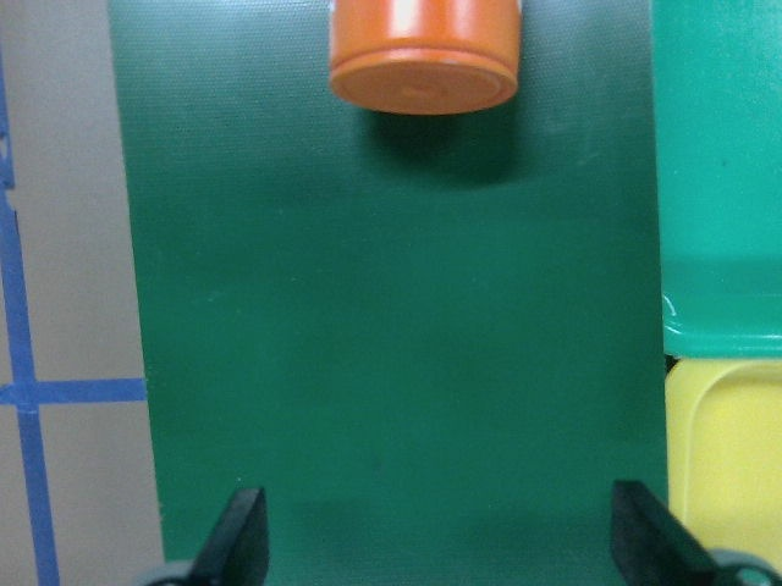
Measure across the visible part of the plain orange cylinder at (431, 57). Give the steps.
Real size ~ 4.5 cm
Opposite edges: (330, 57), (519, 57)
Size in the image = 519 - 330 = 189 px
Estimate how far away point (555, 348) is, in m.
0.160
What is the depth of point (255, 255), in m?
0.162
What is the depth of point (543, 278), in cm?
15.9
